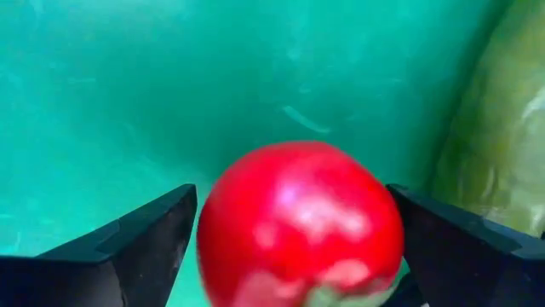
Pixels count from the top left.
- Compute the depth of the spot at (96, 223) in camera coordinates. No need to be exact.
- 14 centimetres
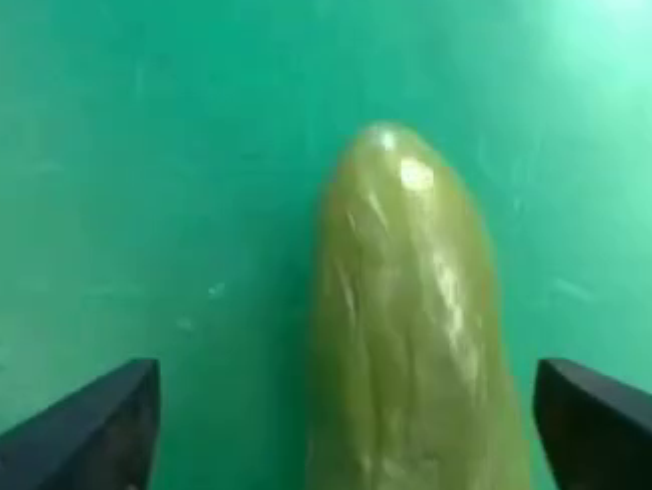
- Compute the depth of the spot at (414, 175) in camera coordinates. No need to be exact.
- 13 centimetres
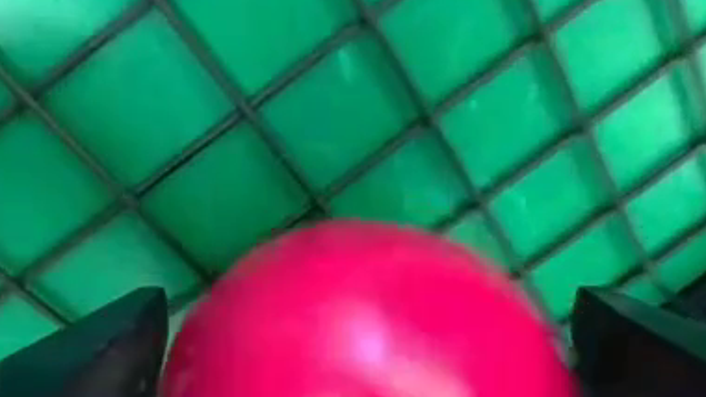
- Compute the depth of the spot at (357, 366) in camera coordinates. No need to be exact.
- 9 centimetres
